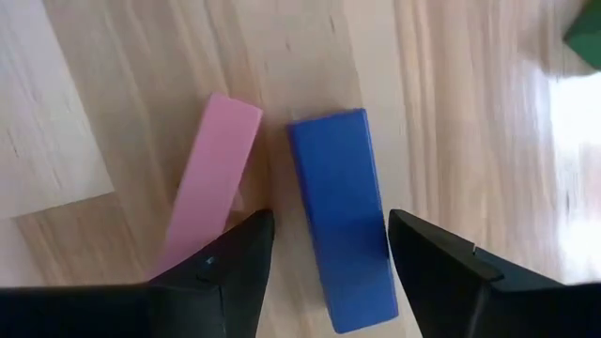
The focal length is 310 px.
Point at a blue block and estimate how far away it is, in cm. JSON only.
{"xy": [339, 188], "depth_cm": 9.6}
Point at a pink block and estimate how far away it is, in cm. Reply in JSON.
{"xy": [215, 178], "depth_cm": 8.8}
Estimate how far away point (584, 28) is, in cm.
11.0
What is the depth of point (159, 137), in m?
0.096
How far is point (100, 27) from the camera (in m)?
0.088
